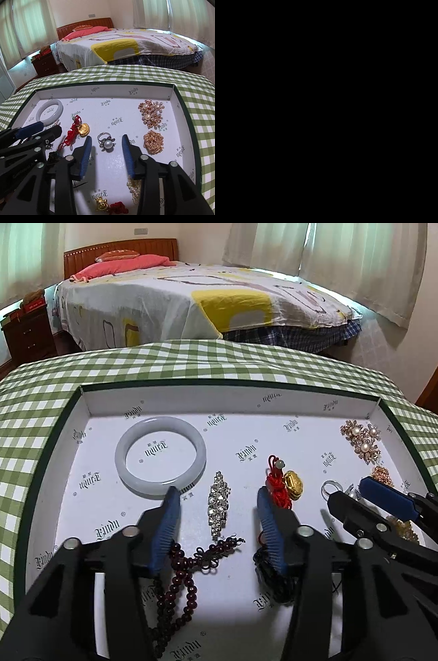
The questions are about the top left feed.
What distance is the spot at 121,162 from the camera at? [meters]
The spot at 121,162 sits about 0.111 meters away.
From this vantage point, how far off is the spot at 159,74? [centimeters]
Somewhere near 28.6 centimeters.
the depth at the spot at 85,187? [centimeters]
9.1 centimeters from the camera.
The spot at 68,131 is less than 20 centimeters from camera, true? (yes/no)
yes
